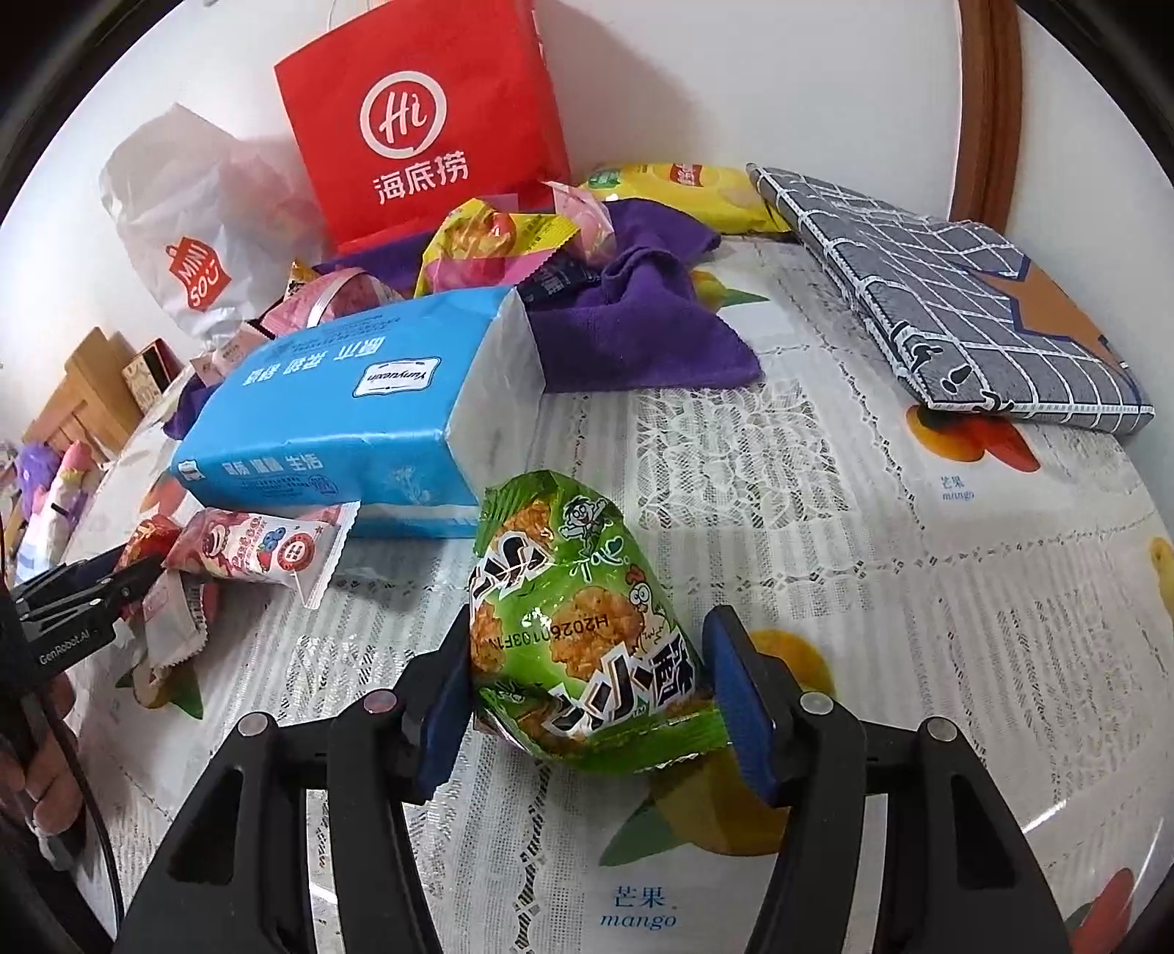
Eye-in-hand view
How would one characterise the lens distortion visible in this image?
Wide-angle, fisheye-like distortion with dark, curved corners
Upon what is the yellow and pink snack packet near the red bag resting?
The purple cloth
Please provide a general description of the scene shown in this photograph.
A gripper with two dark jaws holds a snack packet above a table covered with a patterned, fruit-printed tablecloth. Behind it are a blue package, a purple cloth, several wrapped snacks, a red paper bag, a white bag and a folded grey checked item. Part of another gripper and a person's hand are visible at the left edge.
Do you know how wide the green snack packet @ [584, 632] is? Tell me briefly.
Just about 4.6 centimeters.
